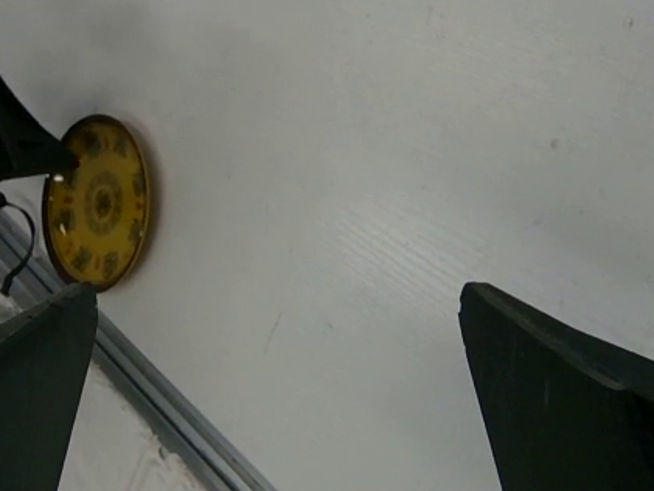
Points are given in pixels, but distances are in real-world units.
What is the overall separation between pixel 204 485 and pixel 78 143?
11.80 inches

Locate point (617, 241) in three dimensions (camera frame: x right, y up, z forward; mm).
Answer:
(133, 2, 290)

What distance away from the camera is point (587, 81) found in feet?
0.971

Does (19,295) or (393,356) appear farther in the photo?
(19,295)

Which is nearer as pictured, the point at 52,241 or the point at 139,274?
the point at 139,274

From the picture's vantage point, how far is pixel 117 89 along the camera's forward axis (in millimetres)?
499

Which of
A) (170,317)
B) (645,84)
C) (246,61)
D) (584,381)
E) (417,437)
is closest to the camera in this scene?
(584,381)

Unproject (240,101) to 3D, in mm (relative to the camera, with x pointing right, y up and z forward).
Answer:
(-62, 101, 421)

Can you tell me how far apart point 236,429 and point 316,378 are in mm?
79

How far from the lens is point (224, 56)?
0.430m

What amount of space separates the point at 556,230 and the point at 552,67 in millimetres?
81

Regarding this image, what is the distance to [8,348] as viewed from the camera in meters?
0.100

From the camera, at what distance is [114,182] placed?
494 mm

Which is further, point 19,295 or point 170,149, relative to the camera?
point 19,295

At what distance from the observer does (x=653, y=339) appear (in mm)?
283

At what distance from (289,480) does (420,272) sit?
0.162 m

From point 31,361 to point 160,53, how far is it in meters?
0.407

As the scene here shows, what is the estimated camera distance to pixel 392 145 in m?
0.355

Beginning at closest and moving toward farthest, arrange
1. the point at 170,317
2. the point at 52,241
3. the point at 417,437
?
the point at 417,437
the point at 170,317
the point at 52,241

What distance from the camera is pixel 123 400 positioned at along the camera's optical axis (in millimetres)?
485

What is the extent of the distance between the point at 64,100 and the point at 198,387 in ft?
0.983

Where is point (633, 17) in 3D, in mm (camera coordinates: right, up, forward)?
(141, 105, 284)

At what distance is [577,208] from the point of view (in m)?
0.300
